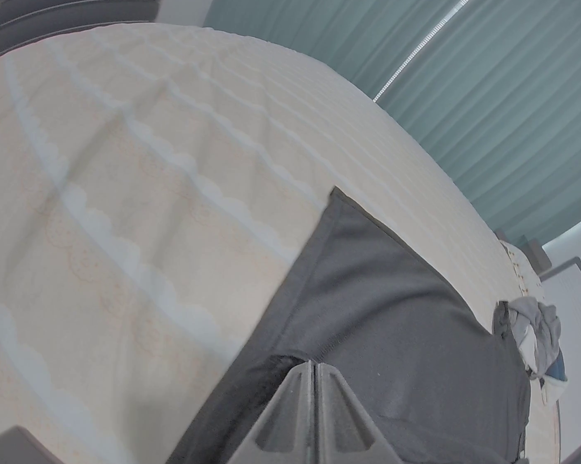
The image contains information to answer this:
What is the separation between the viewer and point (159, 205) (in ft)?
0.424

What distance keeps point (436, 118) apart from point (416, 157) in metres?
0.778

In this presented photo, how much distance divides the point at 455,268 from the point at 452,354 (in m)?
0.189

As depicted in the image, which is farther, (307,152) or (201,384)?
(307,152)

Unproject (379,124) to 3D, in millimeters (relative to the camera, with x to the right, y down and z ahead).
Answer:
(267, -344, 607)

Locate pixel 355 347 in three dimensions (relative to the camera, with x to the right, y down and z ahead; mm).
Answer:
(44, 79, 130)

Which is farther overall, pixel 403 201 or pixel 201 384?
pixel 403 201

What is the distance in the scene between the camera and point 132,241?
0.109 metres

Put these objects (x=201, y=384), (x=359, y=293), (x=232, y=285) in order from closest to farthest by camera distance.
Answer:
(x=201, y=384), (x=232, y=285), (x=359, y=293)

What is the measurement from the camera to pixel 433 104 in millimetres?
1056

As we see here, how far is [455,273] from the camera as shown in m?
0.296

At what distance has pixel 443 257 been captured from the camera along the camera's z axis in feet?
0.983

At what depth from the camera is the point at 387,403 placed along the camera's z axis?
112mm

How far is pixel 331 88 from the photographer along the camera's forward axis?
1.963ft

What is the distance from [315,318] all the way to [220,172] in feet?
0.437

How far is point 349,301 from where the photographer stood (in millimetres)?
149

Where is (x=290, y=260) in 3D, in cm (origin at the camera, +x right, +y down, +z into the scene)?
(0.0, 2.1, 15.4)

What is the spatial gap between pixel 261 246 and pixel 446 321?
0.750ft

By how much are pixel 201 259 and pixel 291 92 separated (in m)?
0.384

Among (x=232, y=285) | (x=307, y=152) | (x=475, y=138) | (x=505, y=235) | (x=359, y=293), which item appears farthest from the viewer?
(x=505, y=235)

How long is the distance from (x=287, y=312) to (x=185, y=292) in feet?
0.196

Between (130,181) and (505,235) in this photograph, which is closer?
(130,181)

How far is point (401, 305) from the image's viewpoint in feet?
0.572
